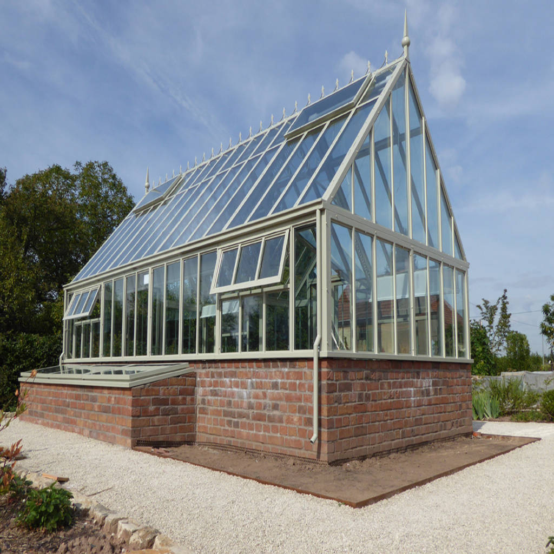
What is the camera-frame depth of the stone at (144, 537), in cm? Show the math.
Edge pixels: (127, 550), (158, 531)
Physical span across the line of sight ≈ 29.1 cm
Span in the image = √((158 − 127)² + (550 − 531)²) = 36 px
Focal length ≈ 510 px
Distance = focal length × physical span / span in the image = 510 × 29.1 / 36 = 412.2 cm
